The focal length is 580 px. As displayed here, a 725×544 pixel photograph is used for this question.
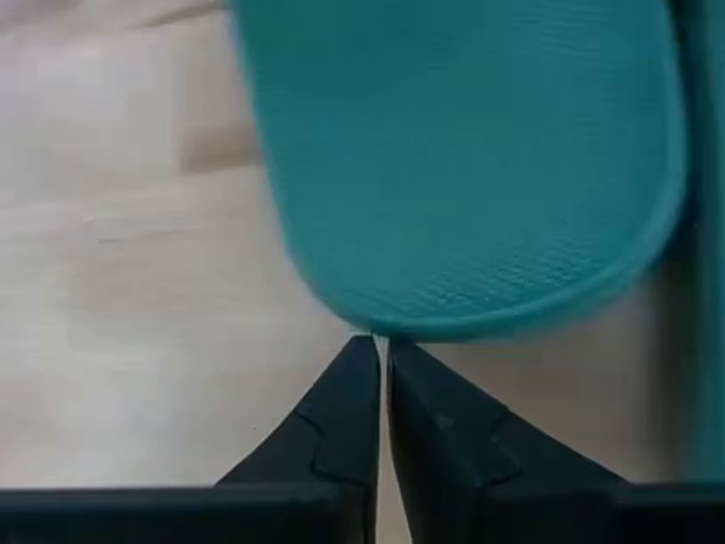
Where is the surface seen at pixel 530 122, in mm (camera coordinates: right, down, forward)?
(31, -28, 110)

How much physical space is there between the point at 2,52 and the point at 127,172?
62 millimetres

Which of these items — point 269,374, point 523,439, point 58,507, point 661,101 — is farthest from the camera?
point 269,374

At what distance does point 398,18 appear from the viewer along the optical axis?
116 mm

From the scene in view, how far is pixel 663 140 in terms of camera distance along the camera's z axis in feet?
0.343

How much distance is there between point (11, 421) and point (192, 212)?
0.081 m

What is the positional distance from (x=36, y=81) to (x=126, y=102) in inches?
1.32

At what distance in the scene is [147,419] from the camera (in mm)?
152

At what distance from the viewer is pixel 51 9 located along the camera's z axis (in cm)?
17.0

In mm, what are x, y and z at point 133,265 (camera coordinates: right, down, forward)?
(-62, -2, 156)

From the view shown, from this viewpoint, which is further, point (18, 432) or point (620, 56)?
point (18, 432)

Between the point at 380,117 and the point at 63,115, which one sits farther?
the point at 63,115

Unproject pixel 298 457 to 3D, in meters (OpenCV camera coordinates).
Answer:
(-0.007, 0.020, 0.064)

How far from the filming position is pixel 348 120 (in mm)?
116

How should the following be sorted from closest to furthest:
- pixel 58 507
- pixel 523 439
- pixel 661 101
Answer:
pixel 58 507 → pixel 523 439 → pixel 661 101

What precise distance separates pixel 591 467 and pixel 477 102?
7.2 centimetres

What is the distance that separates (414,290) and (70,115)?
119mm

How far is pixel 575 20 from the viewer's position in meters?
0.110

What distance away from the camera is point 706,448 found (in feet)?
0.350

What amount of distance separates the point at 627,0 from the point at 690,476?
9.3 cm

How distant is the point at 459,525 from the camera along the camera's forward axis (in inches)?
2.65

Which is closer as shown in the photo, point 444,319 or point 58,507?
point 58,507

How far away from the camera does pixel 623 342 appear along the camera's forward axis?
0.126m
